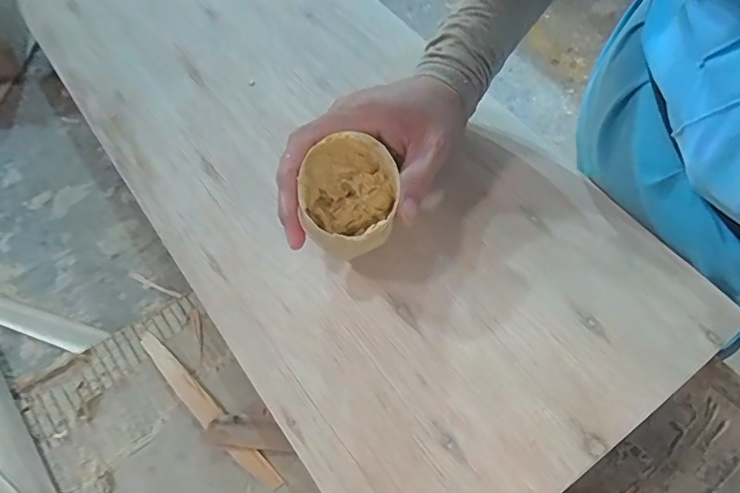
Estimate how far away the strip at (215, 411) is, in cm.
36.0
